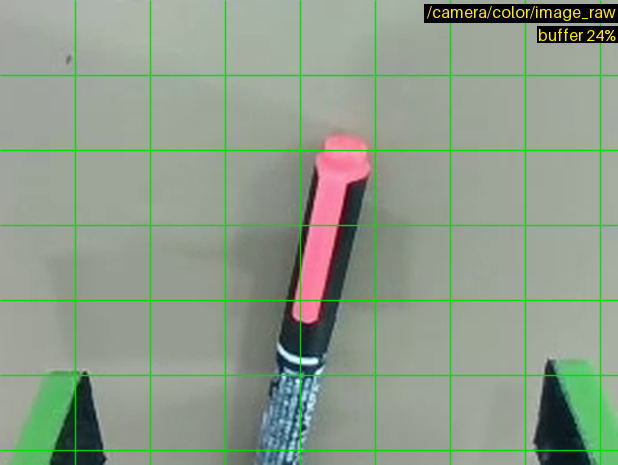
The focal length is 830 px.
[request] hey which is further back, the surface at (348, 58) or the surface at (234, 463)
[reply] the surface at (234, 463)
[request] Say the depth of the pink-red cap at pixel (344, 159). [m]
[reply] ~0.158 m
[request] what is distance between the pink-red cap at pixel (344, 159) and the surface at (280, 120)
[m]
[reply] ~0.016 m
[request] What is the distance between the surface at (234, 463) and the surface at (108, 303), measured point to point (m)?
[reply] ~0.054 m
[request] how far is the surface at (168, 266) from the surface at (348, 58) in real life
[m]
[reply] ~0.060 m
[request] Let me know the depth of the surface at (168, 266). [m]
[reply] ~0.178 m
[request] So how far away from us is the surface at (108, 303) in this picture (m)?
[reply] ~0.182 m
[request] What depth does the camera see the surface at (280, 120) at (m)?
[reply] ~0.163 m
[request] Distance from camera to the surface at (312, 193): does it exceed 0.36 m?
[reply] no
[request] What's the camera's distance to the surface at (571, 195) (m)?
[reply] ~0.170 m
